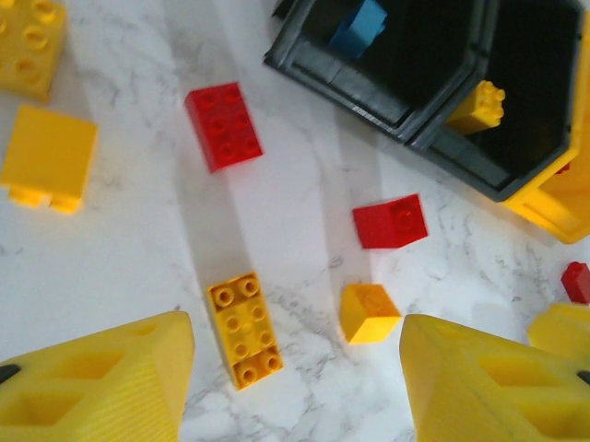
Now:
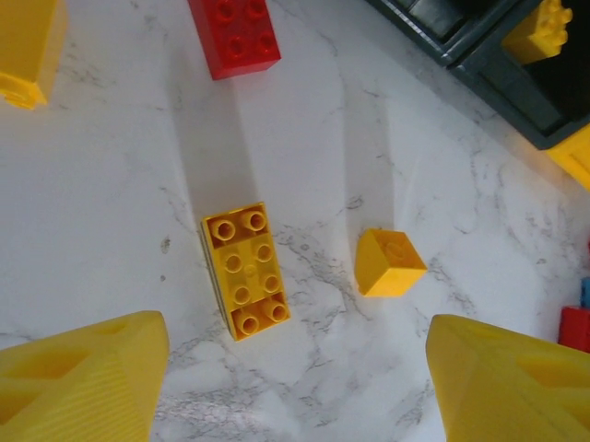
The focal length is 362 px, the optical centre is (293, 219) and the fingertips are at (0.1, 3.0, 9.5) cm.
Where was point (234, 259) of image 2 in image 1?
[233, 320]
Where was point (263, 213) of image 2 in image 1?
[255, 279]
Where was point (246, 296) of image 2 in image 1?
[245, 351]
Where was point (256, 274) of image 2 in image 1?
[253, 331]
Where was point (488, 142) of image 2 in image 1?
[451, 197]
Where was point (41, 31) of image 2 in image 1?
[84, 161]
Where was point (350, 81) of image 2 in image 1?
[324, 161]
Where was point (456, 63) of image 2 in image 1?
[410, 141]
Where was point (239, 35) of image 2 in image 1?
[229, 141]
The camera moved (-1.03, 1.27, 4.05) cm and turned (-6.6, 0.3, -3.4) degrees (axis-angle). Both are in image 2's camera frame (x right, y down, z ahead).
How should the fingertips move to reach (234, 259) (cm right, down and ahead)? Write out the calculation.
In image 1: (233, 320)
Lens distortion: small
With the camera's turn undone = (233, 320) rotated by (6.6, -0.3, 3.4) degrees = (228, 273)
Parallax in y = 273 - 259 = 14 px
Pixels from centre = 273 - 219 = 54 px
Depth = (focal length · move down - pixels from centre · move ahead) / parallax = (362 · 1.27 - 54 · 4.05) / 14 = (459.74 - 218.7) / 14 = 241.04 / 14 = 17.2 cm
Right of the camera = (x - centre x) · depth / focal length = (234 - 293) · 17.2 / 362 = -2.8 cm
Down from the camera = (y - centre y) · depth / focal length = (259 - 219) · 17.2 / 362 = 1.9 cm
From the fingertips = (right, down, depth) - fingertips = (-2.8, 1.9, 17.2) - (0.1, 3.0, 9.5) = (-2.9, -1.1, 7.7) cm
If I closed now, would that point be between the fingertips? no
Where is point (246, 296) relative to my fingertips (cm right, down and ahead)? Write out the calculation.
In image 1: (245, 351)
Lens distortion: small
With the camera's turn undone = (245, 351) rotated by (6.6, -0.3, 3.4) degrees = (238, 303)
Parallax in x = 238 - 246 = -8 px, too small to triangulate
Estimated depth ≈ 17.4 cm
Right of the camera = (x - centre x) · depth / focal length = (246 - 293) · 17.4 / 362 = -2.3 cm
Down from the camera = (y - centre y) · depth / focal length = (296 - 219) · 17.4 / 362 = 3.7 cm
From the fingertips = (right, down, depth) - fingertips = (-2.3, 3.7, 17.4) - (0.1, 3.0, 9.5) = (-2.4, 0.7, 7.9) cm
If I closed now, would that point be between the fingertips? no
